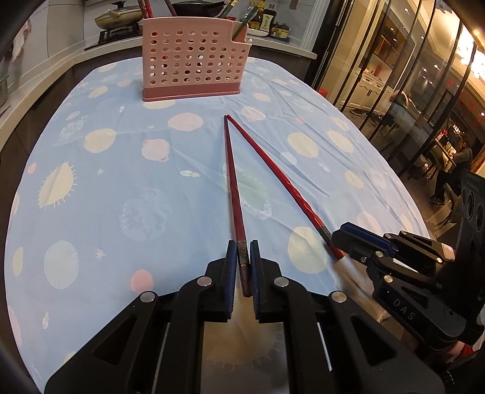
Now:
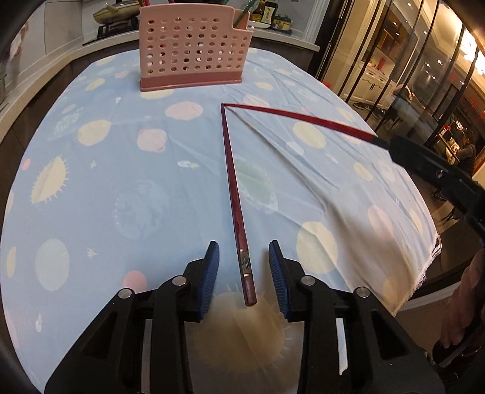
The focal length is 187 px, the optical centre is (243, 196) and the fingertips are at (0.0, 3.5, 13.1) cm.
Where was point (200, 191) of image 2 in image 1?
[201, 199]
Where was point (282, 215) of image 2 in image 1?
[276, 221]
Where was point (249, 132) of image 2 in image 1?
[246, 143]
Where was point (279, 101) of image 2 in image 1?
[274, 111]
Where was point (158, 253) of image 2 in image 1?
[163, 254]
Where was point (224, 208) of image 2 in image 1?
[224, 214]
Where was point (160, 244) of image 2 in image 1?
[165, 246]
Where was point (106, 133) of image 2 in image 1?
[111, 142]
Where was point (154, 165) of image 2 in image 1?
[158, 174]
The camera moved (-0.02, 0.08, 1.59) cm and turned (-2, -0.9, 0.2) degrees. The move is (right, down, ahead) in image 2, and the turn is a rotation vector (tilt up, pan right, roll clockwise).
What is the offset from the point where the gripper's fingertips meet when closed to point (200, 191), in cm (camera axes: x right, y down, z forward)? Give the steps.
Same point in image 1: (201, 199)
Lens distortion: small
Without the rotation = (201, 199) rotated by (2, 0.9, -0.2) degrees = (204, 193)
Disparity in x = 204 − 200 = 4 px, too small to triangulate
Estimated depth ≈ 15.2 cm
Right of the camera = (x − centre x) × depth ÷ focal length = (200 − 243) × 15.2 ÷ 187 = -3.5 cm
Down from the camera = (y − centre y) × depth ÷ focal length = (191 − 196) × 15.2 ÷ 187 = -0.4 cm
From the fingertips = (right, down, depth) − fingertips = (-3.5, -0.4, 15.2) − (0.0, 3.5, 13.1) = (-3.5, -3.9, 2.1) cm
Between the fingers? no
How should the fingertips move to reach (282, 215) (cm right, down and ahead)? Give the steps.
Same point in image 1: (276, 221)
Lens distortion: small
Without the rotation = (276, 221) rotated by (2, 0.9, -0.2) degrees = (279, 214)
Disparity in x = 279 − 282 = -3 px, too small to triangulate
Estimated depth ≈ 15.5 cm
Right of the camera ≈ 3.4 cm
Down from the camera ≈ 1.6 cm
From the fingertips = (right, down, depth) − fingertips = (3.4, 1.6, 15.5) − (0.0, 3.5, 13.1) = (3.4, -1.9, 2.4) cm
Between the fingers? no
